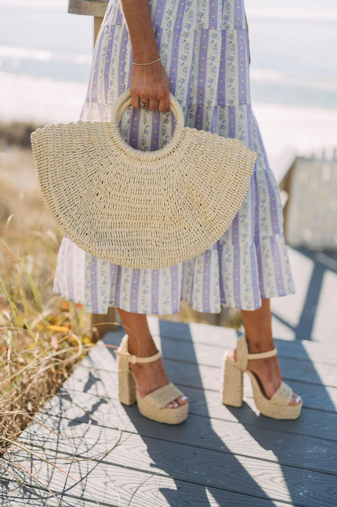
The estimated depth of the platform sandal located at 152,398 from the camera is 5 feet.
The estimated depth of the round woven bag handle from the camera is 4 feet.
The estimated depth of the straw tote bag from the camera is 4 feet.
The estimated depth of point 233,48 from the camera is 4 feet.
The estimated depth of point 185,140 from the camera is 4 feet.
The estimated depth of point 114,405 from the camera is 5 feet.
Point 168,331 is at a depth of 6 feet.
